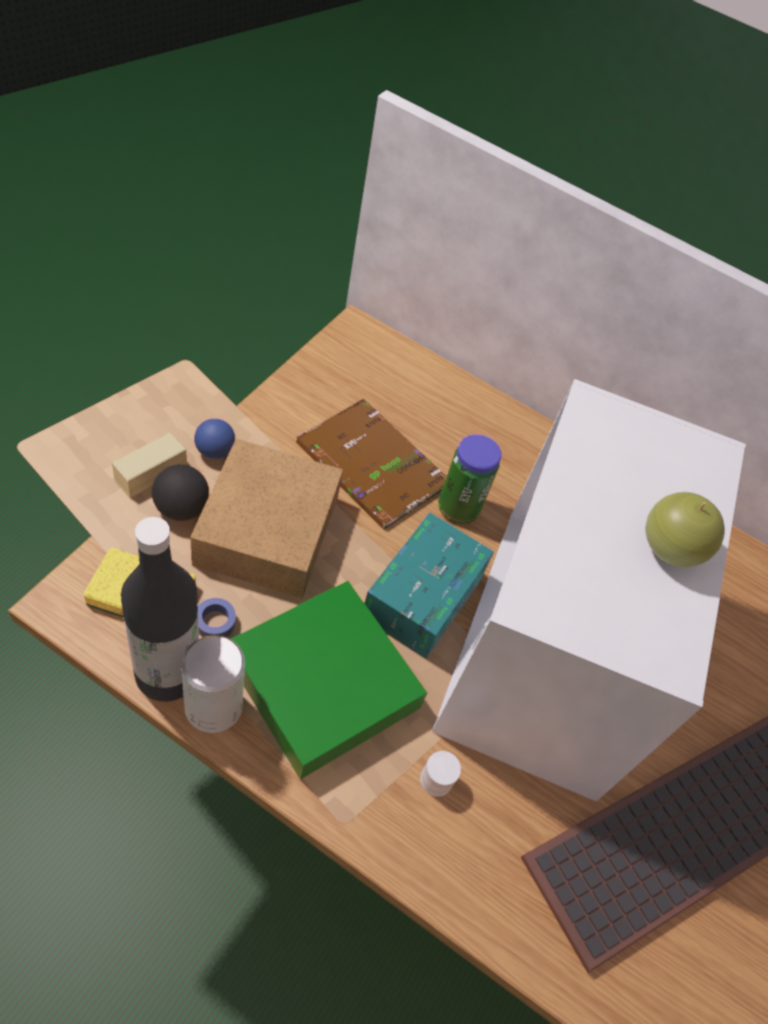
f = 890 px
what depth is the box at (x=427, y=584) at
109.8 centimeters.
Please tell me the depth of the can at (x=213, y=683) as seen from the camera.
92.4 centimeters.
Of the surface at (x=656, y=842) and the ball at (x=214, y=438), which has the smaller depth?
The surface at (x=656, y=842).
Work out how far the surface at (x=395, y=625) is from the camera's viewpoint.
109.8 centimeters.
